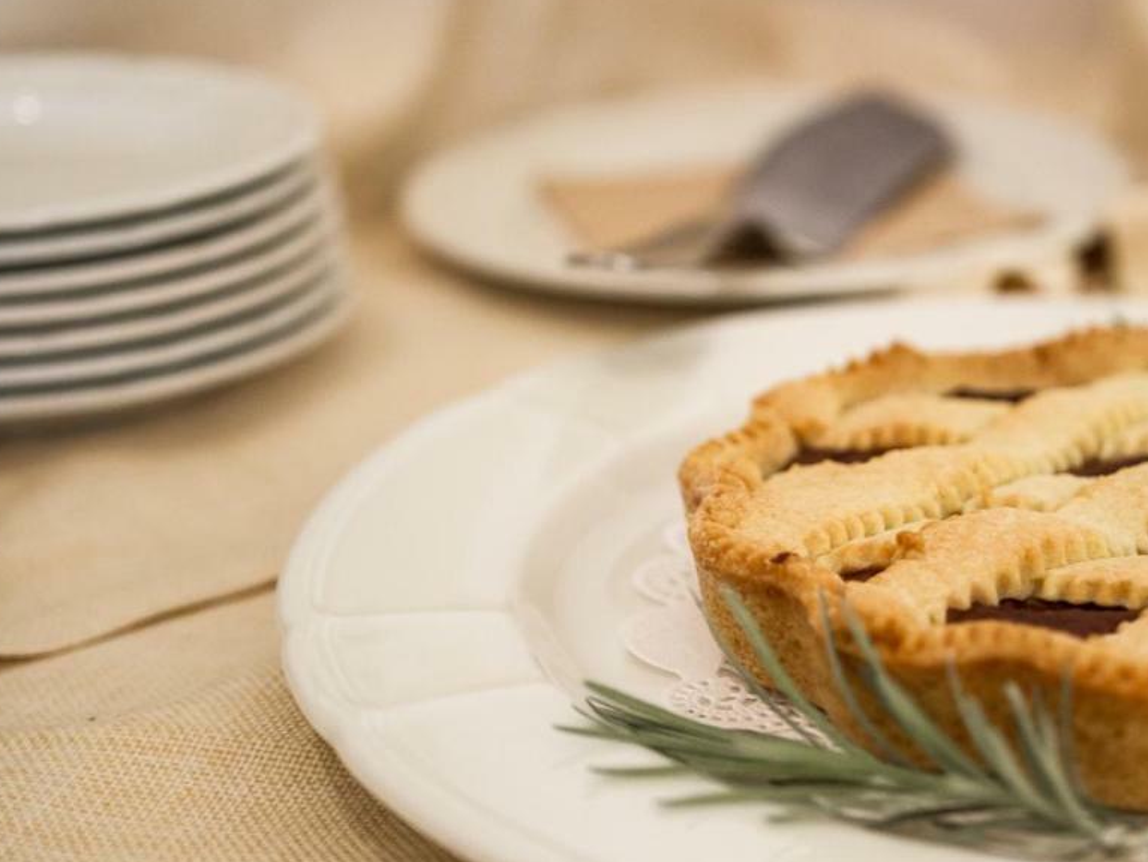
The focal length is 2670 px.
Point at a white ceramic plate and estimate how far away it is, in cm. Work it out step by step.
Pixel: (729, 131)
Edge pixels: (400, 201), (1120, 183)
Size in pixels = √((1120 - 400)² + (201 - 183)²) = 720 px
True size ≈ 25.3 cm
Depth = focal length × true size / size in pixels = 2670 × 25.3 / 720 = 93.8 cm
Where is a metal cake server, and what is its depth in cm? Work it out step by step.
Pixel: (804, 191)
Edge pixels: (582, 264), (938, 126)
Size in pixels = √((938 - 582)² + (264 - 126)²) = 382 px
True size ≈ 12.6 cm
Depth = focal length × true size / size in pixels = 2670 × 12.6 / 382 = 88.1 cm
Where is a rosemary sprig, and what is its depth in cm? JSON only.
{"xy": [940, 787], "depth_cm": 51.6}
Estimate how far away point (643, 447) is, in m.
0.700
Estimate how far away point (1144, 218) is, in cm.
87.0
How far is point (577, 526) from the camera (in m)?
0.670
